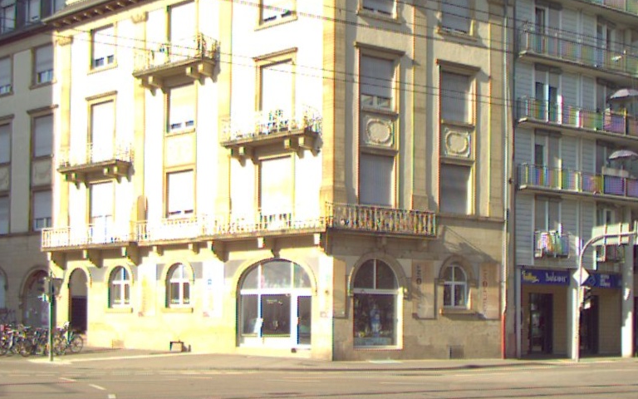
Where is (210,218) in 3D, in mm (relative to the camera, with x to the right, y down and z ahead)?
(-4455, 736, 33300)

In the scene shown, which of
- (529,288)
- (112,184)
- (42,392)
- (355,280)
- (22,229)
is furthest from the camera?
(529,288)

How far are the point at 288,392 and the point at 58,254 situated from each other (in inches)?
1101

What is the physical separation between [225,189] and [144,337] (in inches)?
292

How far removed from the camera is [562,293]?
3771 cm

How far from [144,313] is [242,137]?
8.86 metres

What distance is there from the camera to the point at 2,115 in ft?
139

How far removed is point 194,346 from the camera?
32213 mm

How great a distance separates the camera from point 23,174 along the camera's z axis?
40927mm

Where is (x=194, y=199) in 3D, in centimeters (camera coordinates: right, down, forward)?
(-525, -1, 3437)

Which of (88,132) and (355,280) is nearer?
(355,280)

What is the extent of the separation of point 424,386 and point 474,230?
20.0 meters

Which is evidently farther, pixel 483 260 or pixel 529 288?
pixel 529 288

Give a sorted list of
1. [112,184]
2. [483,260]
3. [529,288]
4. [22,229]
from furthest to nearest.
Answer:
[529,288] → [22,229] → [112,184] → [483,260]

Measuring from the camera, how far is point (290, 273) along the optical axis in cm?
3161

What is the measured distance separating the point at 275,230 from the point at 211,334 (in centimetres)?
508

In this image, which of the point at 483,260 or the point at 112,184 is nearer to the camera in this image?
the point at 483,260

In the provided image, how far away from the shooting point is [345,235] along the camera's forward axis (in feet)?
102

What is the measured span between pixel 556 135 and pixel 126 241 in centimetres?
1965

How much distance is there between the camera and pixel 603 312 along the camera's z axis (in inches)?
1745

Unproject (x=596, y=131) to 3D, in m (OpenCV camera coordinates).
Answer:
(12.76, -2.92, 39.31)

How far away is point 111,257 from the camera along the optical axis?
36702 millimetres

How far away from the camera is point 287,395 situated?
1322 cm
